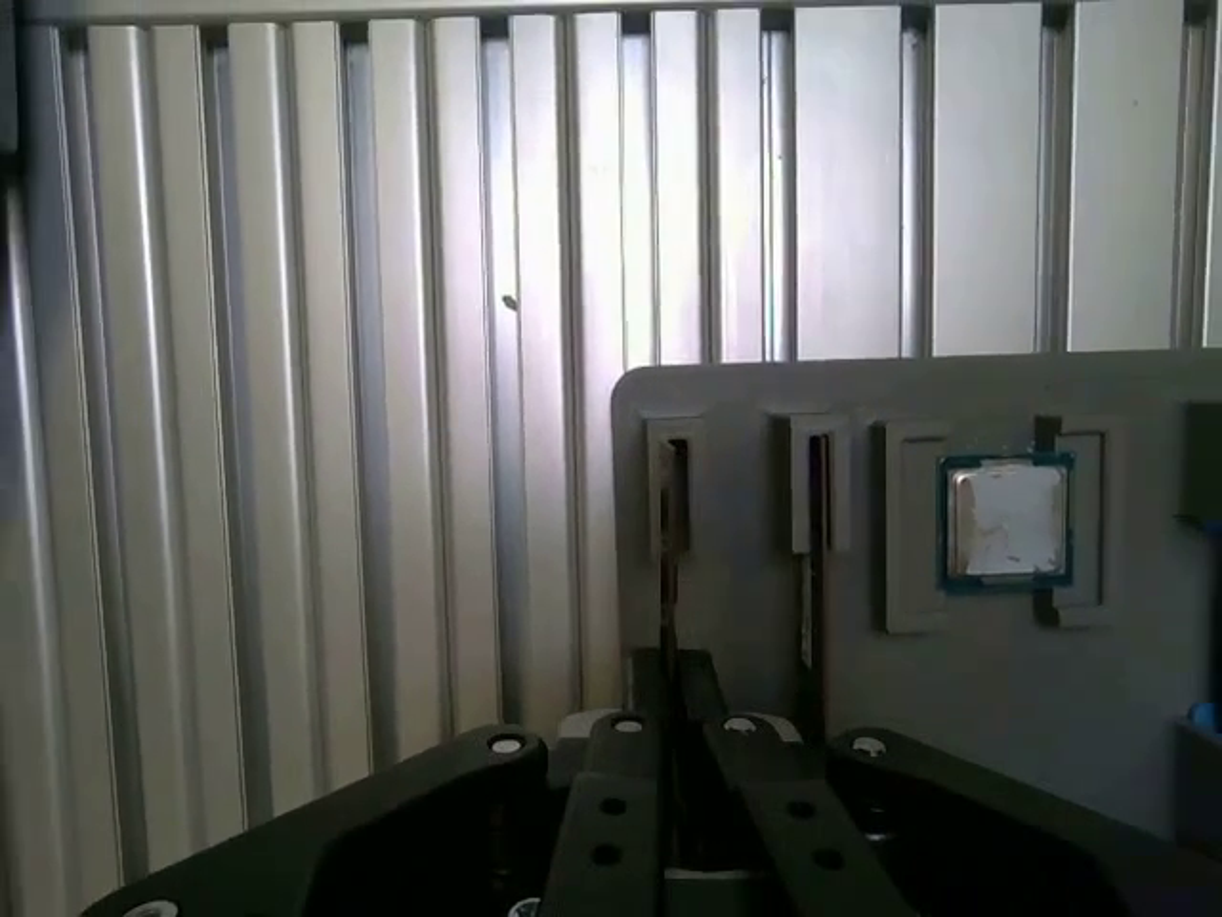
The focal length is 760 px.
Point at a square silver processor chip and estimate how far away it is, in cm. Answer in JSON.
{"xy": [1007, 505], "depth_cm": 19.8}
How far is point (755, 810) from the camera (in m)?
0.09
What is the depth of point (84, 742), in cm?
22.8
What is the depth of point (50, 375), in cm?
21.8
